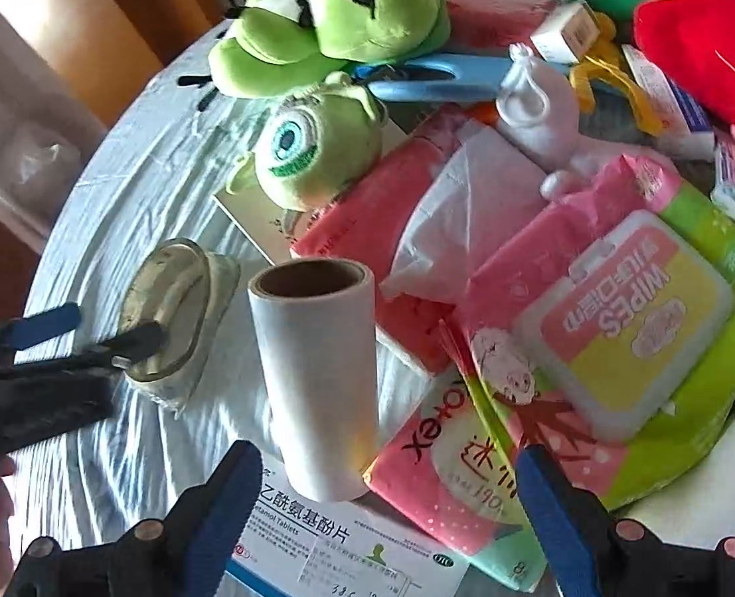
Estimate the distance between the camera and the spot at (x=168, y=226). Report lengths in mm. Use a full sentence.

The spot at (x=168, y=226) sits 329 mm from the camera.

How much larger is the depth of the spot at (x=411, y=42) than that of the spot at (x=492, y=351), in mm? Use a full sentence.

The distance from the camera to the spot at (x=411, y=42) exceeds that to the spot at (x=492, y=351) by 117 mm.

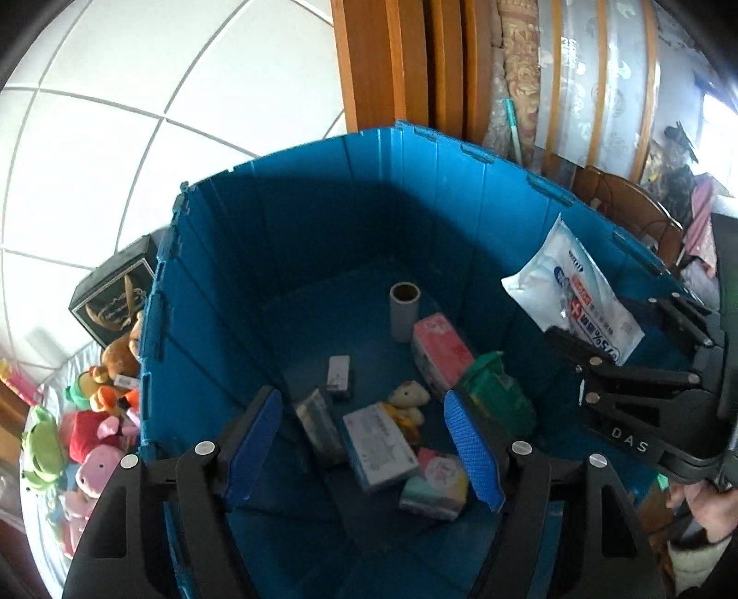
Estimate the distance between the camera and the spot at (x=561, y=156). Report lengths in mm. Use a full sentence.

The spot at (x=561, y=156) sits 940 mm from the camera.

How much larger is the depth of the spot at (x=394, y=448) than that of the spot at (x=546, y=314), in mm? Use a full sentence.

The distance from the camera to the spot at (x=394, y=448) exceeds that to the spot at (x=546, y=314) by 162 mm.

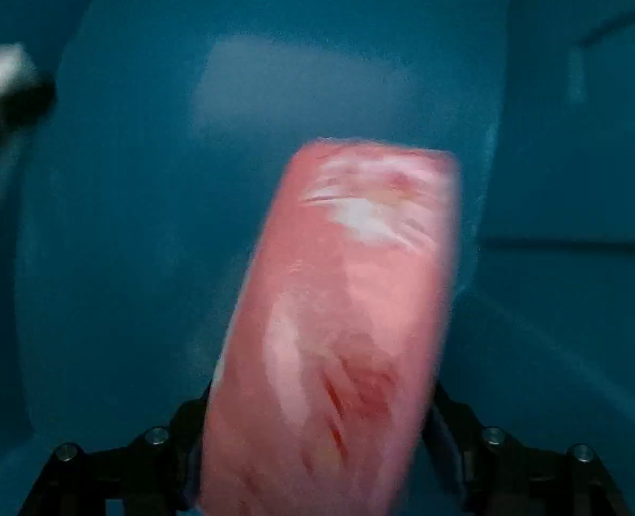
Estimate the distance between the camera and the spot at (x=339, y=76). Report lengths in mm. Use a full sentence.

The spot at (x=339, y=76) sits 172 mm from the camera.

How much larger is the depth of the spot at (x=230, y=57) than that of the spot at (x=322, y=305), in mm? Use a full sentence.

The distance from the camera to the spot at (x=230, y=57) exceeds that to the spot at (x=322, y=305) by 84 mm.

